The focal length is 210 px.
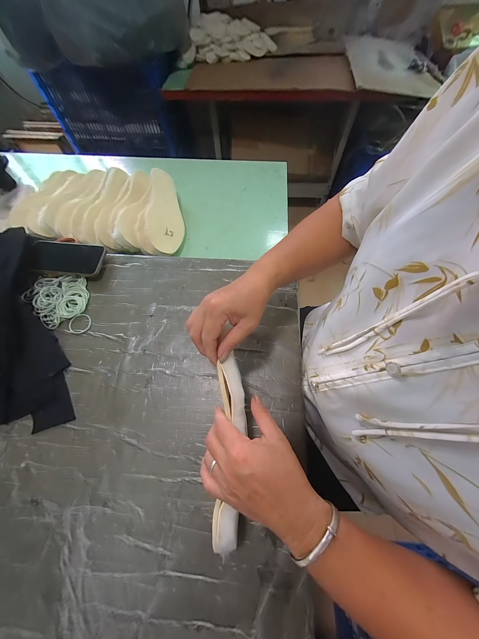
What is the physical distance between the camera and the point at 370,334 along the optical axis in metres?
0.22

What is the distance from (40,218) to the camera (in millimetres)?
531

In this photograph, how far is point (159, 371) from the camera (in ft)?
1.24

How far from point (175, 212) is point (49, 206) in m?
0.31

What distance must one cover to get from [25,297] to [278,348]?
520 millimetres

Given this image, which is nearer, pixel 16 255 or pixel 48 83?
pixel 16 255

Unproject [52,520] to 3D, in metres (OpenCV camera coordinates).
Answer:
(-0.256, 0.276, 0.295)

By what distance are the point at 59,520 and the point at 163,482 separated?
14.4cm

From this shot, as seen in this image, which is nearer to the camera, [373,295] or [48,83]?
[373,295]

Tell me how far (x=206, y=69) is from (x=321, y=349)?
5.241 feet

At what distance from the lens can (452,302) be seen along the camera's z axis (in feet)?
0.57

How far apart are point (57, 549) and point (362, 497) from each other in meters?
0.43

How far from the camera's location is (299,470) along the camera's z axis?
21.5 centimetres

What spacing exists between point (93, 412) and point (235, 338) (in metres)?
0.28

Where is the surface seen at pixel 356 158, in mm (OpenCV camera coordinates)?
(682, -940, 1255)

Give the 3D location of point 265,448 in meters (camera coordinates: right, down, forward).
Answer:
(0.027, 0.134, 0.223)

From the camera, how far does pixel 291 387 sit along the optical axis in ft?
1.17

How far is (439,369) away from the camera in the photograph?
7.09 inches

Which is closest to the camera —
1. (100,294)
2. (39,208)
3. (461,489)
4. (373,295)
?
(461,489)

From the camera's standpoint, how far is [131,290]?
1.468 ft

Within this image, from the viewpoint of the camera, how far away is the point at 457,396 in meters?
0.17

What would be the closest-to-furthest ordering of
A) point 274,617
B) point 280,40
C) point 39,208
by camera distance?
point 274,617, point 39,208, point 280,40

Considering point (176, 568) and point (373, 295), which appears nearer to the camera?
point (373, 295)
